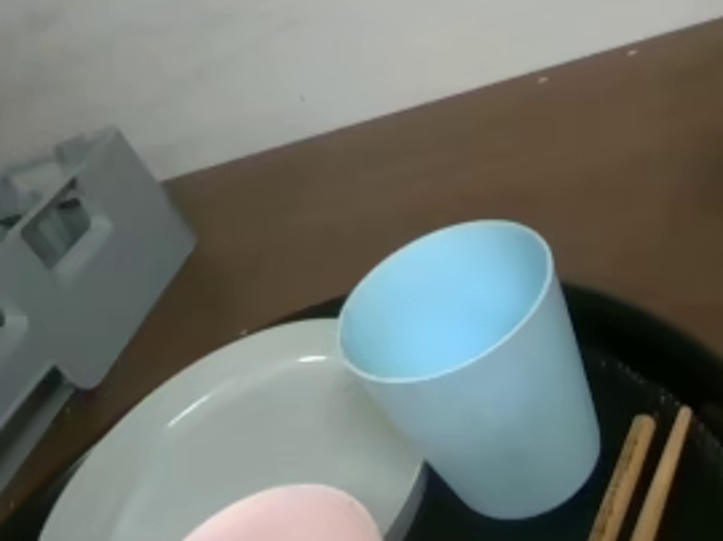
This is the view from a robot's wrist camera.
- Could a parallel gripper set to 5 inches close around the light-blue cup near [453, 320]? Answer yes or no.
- yes
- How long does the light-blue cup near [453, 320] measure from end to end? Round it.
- close to 4 inches
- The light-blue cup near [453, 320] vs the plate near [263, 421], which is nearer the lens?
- It's the light-blue cup.
